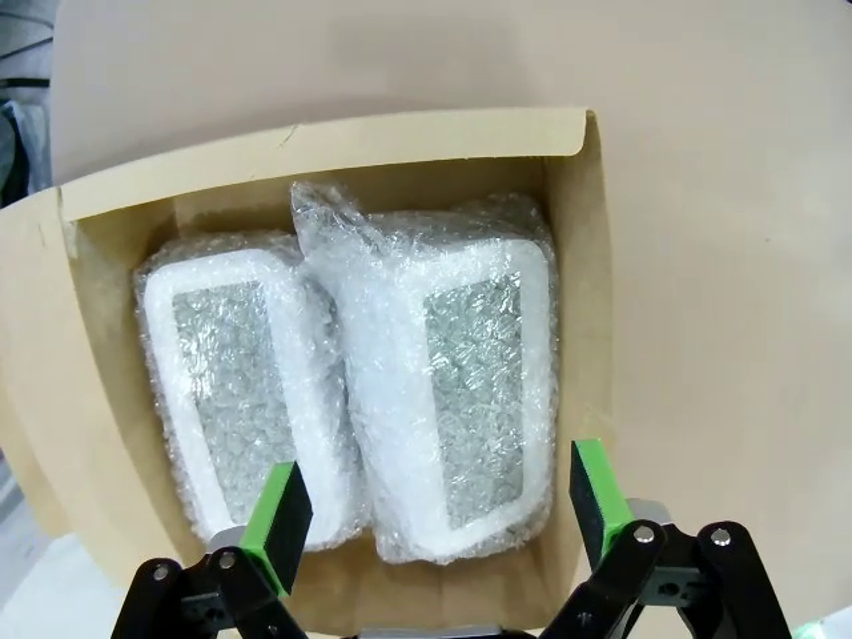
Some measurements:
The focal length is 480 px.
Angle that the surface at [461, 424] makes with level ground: 20°
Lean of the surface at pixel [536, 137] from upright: 72°
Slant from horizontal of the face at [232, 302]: 11°
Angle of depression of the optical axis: 69°
